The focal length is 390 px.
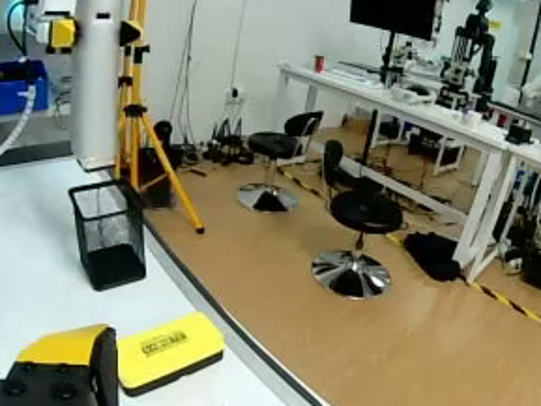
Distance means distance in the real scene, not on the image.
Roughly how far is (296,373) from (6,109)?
1.703m

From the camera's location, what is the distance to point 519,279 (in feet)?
6.081

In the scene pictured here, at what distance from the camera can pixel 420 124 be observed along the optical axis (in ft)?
5.944

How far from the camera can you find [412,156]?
3.564 m

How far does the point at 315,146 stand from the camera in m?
3.400

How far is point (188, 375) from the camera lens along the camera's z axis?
0.344 meters

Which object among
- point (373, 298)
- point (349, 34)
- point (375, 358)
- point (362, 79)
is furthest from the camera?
point (349, 34)

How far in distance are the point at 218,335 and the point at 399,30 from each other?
2.371 metres

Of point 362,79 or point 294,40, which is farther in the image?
point 294,40

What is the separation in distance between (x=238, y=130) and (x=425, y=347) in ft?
7.638

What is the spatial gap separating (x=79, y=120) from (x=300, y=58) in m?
3.216

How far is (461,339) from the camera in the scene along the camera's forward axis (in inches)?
56.95

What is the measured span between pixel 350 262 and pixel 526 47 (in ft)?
15.389

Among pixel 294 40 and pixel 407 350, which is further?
pixel 294 40

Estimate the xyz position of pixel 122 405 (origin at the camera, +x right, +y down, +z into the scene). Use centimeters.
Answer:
(-13.6, 17.8, 30.0)

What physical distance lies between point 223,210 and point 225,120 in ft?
3.642

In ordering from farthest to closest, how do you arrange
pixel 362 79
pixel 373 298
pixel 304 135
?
1. pixel 362 79
2. pixel 304 135
3. pixel 373 298

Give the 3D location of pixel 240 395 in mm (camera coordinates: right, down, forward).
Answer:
(-33, 176, 332)

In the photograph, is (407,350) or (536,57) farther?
(536,57)

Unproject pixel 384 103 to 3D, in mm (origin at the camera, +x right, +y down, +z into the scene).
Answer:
(583, -511, 1929)

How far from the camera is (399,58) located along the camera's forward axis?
10.197ft

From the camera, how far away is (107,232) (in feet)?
1.329

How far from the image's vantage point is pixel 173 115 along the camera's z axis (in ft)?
9.135
